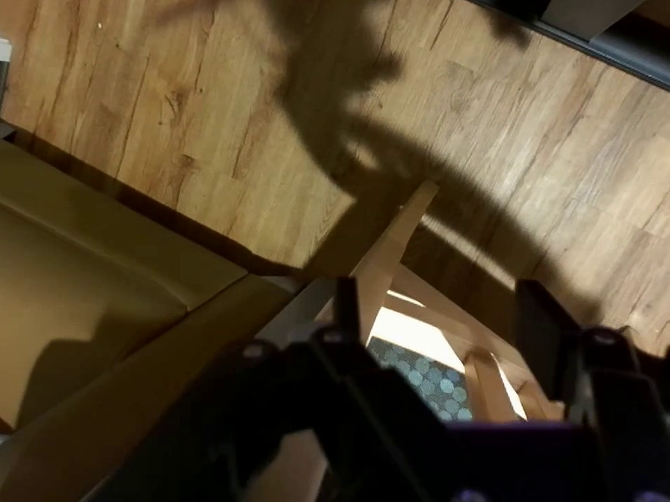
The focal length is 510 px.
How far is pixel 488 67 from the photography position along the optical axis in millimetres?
883

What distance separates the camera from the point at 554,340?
133mm

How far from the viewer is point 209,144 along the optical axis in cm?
104.0

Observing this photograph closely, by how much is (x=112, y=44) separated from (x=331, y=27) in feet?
1.505

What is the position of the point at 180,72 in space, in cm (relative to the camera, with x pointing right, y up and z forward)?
(-30.6, 35.5, 102.0)

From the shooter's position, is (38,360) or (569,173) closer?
(38,360)

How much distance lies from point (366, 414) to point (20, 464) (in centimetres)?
45.4

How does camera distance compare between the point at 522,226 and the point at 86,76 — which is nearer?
the point at 522,226

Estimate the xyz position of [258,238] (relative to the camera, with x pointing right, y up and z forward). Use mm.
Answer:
(-158, 27, 1063)

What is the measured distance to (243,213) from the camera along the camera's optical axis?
105.8 centimetres

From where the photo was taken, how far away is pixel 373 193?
3.222 feet

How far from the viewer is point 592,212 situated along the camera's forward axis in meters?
0.900

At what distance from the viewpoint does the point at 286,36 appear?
95.2 centimetres

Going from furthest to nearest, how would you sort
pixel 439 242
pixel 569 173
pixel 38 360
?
pixel 439 242, pixel 569 173, pixel 38 360

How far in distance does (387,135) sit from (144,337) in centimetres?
55.5

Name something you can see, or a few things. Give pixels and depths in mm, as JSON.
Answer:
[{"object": "chair", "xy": [382, 262], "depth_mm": 501}, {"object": "tan upholstered seat", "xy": [65, 293], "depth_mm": 659}]

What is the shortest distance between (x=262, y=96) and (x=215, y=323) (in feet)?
1.559

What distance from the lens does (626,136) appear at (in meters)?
0.860
